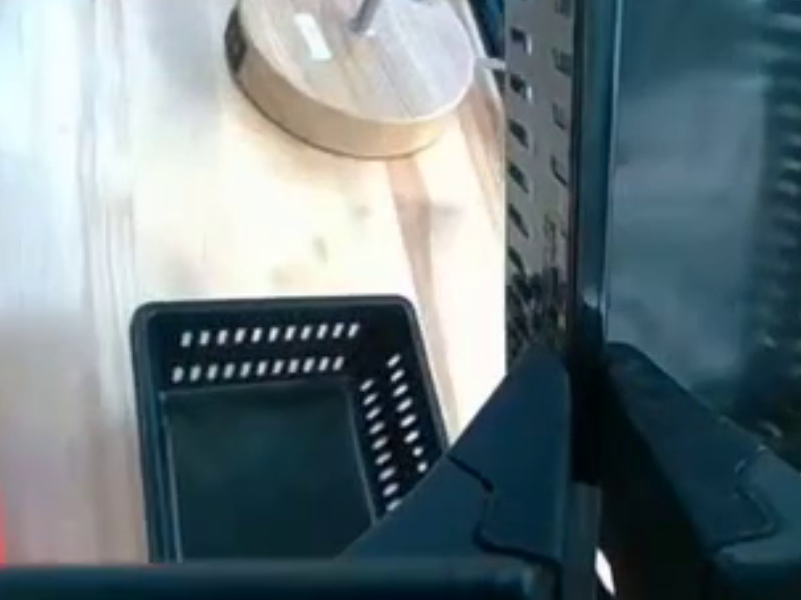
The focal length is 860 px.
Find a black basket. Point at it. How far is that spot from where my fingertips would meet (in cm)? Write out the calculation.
Where the fingertips would meet: pixel (575, 385), depth: about 10.9 cm
Black basket: pixel (284, 389), depth: about 38.5 cm
Ahead = object depth - fingertip depth = 38.5 - 10.9 = 27.6 cm
Right of the fingertips: about -10.4 cm
Down from the fingertips: about 4.9 cm
Total distance = sqrt(ahead^2 + right^2 + down^2) = sqrt(27.6^2 + (-10.4)^2 + 4.9^2) = 29.9 cm
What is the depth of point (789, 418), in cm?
22.0
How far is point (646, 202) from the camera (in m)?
0.20
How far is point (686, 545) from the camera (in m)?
0.07
